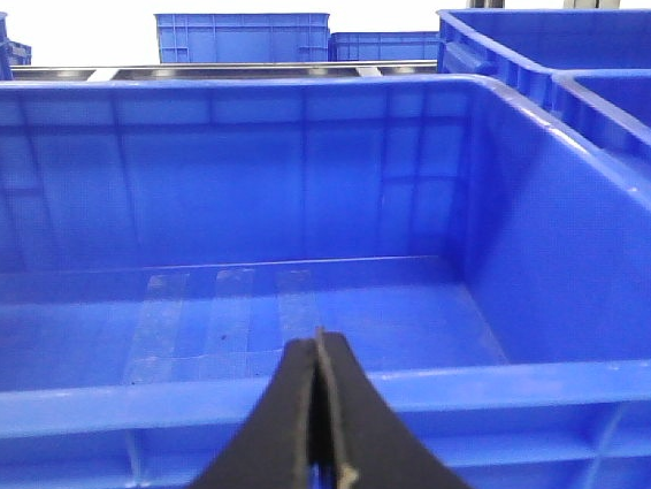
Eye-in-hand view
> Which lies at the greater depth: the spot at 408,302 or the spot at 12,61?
the spot at 12,61
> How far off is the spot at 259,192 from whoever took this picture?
0.433 m
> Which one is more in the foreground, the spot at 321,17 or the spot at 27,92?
the spot at 27,92
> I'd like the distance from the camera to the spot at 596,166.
0.277 m
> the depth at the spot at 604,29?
0.683 m
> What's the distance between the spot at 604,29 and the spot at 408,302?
0.481 m
